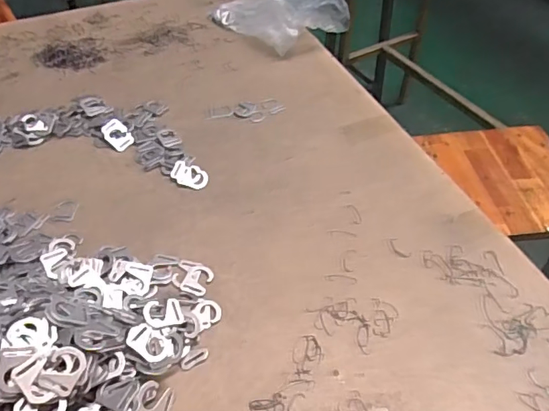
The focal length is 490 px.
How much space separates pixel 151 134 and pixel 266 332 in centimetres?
41.7

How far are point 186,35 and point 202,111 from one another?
0.924ft

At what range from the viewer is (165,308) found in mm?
558

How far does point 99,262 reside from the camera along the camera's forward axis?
2.084 feet

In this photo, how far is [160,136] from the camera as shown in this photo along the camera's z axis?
2.695 feet

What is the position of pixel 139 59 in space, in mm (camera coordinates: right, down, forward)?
(-278, -298, 995)

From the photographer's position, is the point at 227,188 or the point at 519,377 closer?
the point at 519,377

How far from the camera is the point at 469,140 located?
1.06m

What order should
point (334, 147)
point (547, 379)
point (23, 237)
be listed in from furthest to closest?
1. point (334, 147)
2. point (23, 237)
3. point (547, 379)

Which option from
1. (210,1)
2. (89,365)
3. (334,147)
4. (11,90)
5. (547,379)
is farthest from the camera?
(210,1)

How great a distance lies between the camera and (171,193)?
744mm

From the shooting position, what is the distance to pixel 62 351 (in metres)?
0.47

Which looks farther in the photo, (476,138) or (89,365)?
(476,138)

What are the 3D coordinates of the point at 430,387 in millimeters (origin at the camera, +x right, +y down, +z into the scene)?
(171, 200, 534)

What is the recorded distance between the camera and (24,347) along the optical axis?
0.47 metres

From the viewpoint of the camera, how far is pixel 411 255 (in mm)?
664

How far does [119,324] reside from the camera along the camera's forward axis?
1.731 feet

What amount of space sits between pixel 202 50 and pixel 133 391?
28.98 inches

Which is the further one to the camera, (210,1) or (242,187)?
(210,1)

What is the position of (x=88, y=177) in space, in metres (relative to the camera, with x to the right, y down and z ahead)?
(-0.297, -0.046, 0.767)

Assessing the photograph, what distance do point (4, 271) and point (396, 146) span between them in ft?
1.97

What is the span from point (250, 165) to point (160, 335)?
328 millimetres

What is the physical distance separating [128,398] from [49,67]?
75.1 centimetres
